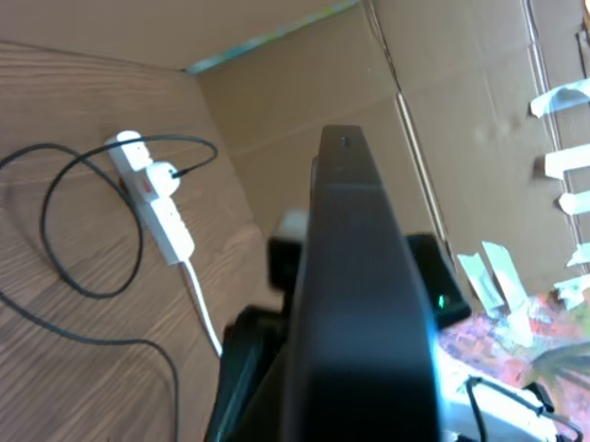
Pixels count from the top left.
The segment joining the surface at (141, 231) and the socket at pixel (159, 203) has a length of 5 centimeters.
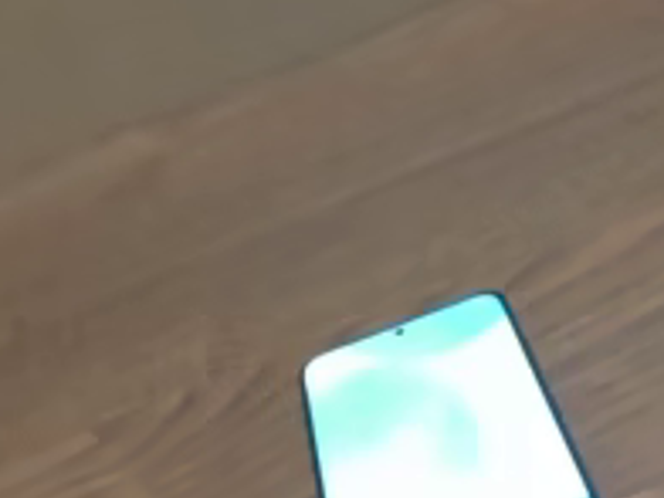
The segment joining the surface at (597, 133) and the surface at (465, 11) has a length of 17 centimeters.
